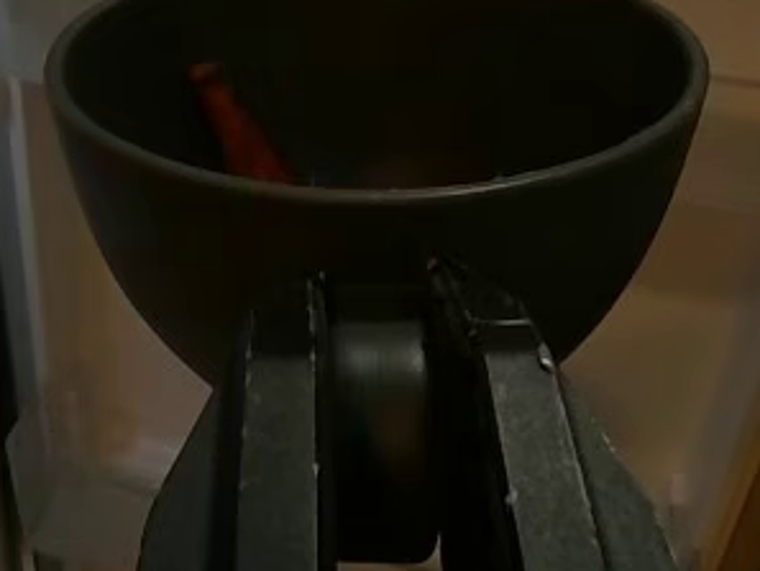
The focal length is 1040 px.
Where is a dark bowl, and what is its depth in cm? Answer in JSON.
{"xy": [484, 111], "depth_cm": 18.5}
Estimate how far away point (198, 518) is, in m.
0.075
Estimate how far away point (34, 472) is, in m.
0.705
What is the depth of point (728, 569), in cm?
57.9
